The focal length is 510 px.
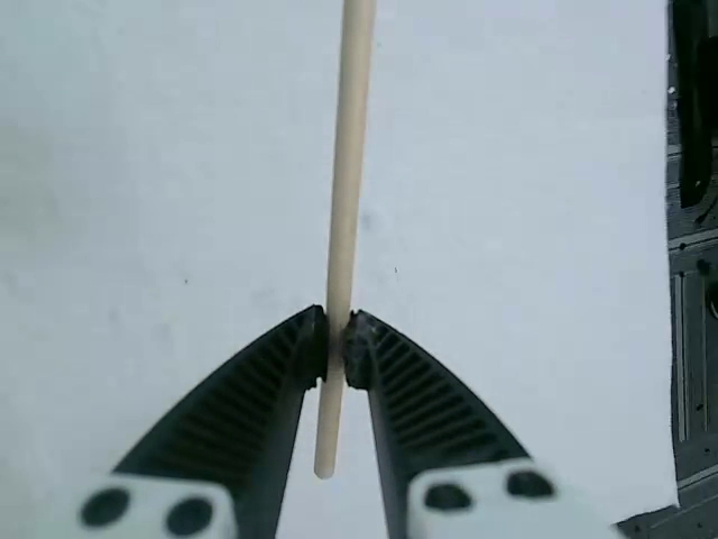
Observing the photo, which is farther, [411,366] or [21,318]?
[21,318]

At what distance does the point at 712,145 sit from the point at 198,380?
56.65 inches

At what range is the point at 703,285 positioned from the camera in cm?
133.0

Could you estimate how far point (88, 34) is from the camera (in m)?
0.229

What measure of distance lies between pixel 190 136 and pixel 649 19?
286mm

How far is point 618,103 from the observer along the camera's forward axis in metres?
0.319

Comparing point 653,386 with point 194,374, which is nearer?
point 194,374

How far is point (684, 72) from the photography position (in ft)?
3.966

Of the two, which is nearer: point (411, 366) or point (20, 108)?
point (411, 366)

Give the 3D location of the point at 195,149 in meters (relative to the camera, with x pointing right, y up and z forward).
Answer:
(-0.075, 0.053, 0.243)

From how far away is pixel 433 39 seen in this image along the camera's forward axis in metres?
0.280

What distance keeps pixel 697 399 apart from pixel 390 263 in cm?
147.9

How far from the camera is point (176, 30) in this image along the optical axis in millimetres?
240

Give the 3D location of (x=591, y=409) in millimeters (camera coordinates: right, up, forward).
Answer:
(165, -102, 353)

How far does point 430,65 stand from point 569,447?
10.52 inches

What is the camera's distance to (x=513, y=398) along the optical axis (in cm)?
33.2

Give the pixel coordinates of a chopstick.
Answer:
[349,168]

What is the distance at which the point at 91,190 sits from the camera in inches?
9.12
